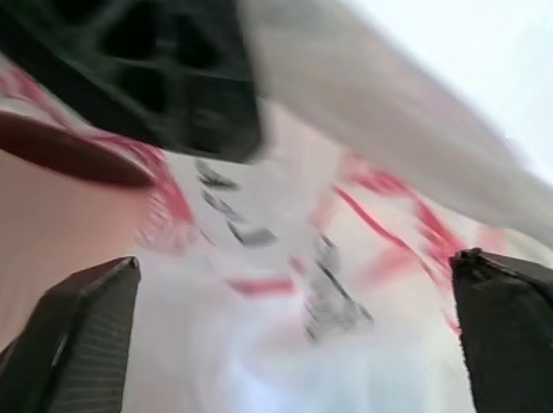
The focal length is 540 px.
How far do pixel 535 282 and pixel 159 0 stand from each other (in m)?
0.066

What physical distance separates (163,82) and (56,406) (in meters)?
0.047

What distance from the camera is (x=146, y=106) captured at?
8.3cm

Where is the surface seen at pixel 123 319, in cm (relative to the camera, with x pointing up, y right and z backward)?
(-2.0, -2.6, -9.1)

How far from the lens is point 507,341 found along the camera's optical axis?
82mm

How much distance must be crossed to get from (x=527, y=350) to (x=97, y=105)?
71 millimetres

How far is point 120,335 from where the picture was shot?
8.9 cm

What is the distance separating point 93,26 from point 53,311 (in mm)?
39

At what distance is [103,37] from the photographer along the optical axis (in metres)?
0.071

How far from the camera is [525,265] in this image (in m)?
0.089

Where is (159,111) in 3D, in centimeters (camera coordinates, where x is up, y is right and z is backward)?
(1.5, -1.9, -8.5)

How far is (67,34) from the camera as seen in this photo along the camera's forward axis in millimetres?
69

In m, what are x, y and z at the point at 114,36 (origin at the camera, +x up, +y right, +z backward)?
(0.023, -0.022, -0.071)

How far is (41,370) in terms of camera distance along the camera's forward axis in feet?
0.206

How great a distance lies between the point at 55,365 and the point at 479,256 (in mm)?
70

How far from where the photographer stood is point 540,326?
0.074 metres

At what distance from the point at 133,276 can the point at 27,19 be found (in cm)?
4.7

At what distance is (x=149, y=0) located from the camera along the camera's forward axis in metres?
0.070
